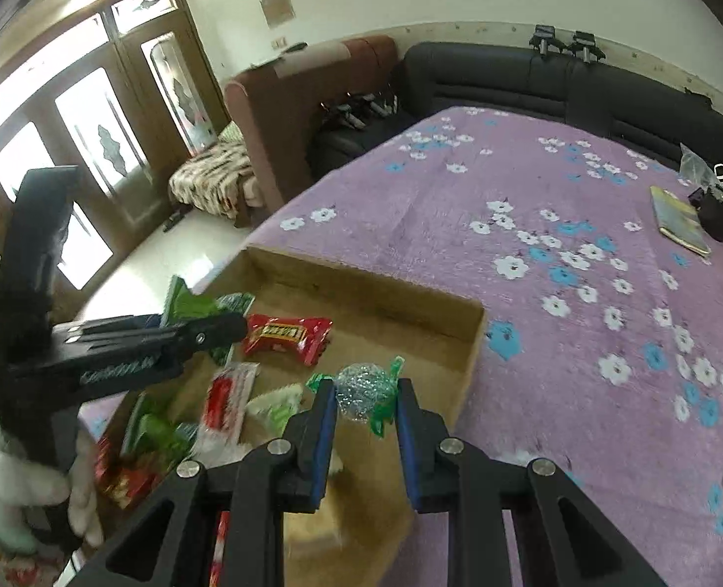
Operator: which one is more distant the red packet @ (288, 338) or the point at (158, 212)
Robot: The point at (158, 212).
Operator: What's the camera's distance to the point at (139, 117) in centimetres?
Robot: Approximately 185.7 cm.
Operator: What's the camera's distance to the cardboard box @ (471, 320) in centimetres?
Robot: Approximately 17.0 cm.
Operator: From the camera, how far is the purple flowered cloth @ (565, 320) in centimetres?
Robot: Approximately 17.9 cm.
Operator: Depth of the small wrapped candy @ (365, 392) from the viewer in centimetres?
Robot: Approximately 11.2 cm.
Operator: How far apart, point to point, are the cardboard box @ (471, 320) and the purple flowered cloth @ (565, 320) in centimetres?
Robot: Approximately 7.9 cm.
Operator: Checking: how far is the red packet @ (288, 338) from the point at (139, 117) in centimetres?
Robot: Approximately 307.7 cm.
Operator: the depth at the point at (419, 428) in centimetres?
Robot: Approximately 8.2 cm.
